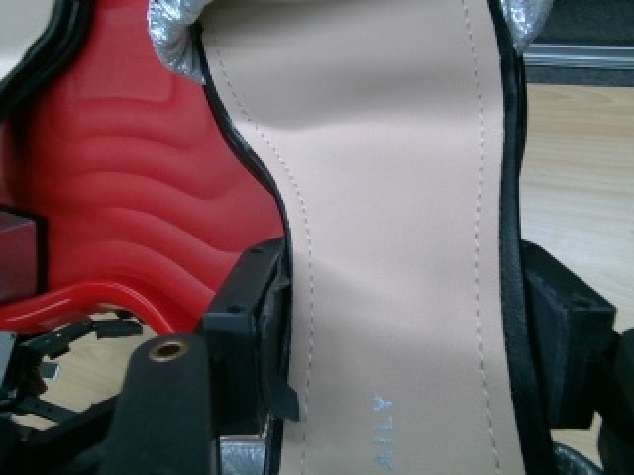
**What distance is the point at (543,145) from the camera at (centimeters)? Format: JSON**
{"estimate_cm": 50.8}

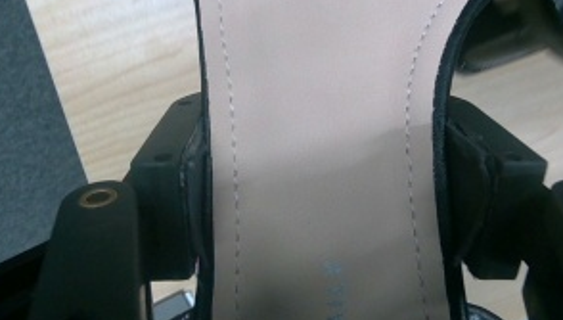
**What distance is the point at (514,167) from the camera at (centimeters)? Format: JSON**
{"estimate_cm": 7.2}

